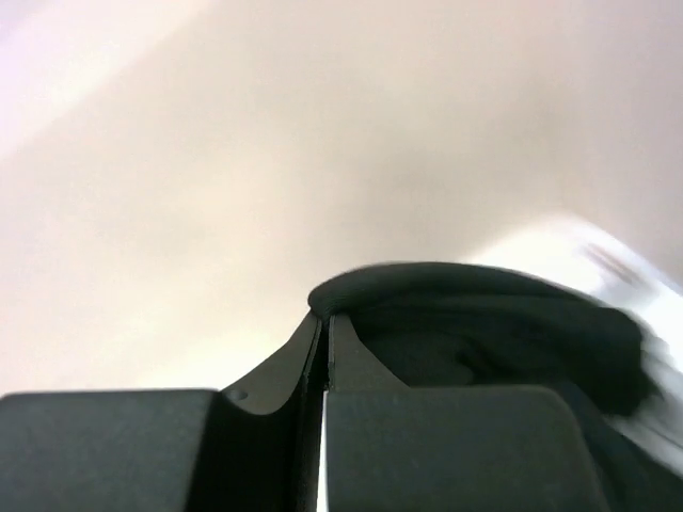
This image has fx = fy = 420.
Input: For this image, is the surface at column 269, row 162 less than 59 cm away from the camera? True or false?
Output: true
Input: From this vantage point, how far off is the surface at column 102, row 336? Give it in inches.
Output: 19.0 in
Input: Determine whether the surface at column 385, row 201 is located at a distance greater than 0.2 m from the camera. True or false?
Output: true
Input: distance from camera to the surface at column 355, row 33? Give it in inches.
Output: 13.7 in
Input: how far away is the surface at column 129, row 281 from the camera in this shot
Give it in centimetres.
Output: 44.6 cm
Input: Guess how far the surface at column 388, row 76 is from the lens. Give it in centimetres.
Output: 37.5 cm
